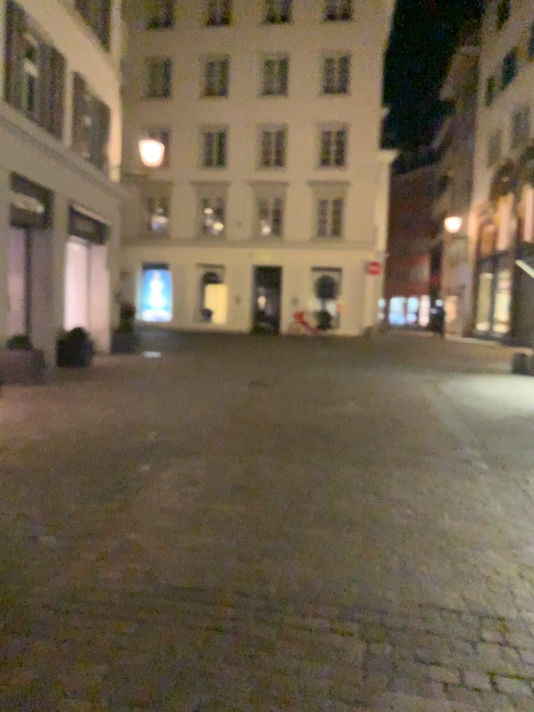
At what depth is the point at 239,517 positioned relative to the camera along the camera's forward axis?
3.82 metres

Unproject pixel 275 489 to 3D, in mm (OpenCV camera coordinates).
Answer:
(69, 1028, 4375)

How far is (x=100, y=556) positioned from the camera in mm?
3217

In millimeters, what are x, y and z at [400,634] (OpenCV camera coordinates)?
(575, 1221, 2568)

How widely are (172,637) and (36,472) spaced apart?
8.26 ft

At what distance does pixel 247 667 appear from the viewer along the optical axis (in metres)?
2.29

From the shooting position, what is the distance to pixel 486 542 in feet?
11.9

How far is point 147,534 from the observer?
11.6ft

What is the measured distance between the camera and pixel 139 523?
370 centimetres

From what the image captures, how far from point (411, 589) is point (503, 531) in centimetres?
117

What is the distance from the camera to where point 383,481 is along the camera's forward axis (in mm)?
4656

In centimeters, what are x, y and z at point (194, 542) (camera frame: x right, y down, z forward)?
(-41, 111, 343)

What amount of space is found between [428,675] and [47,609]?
1.64 meters

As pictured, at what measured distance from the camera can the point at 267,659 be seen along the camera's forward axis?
2.34 m

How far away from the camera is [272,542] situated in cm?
345
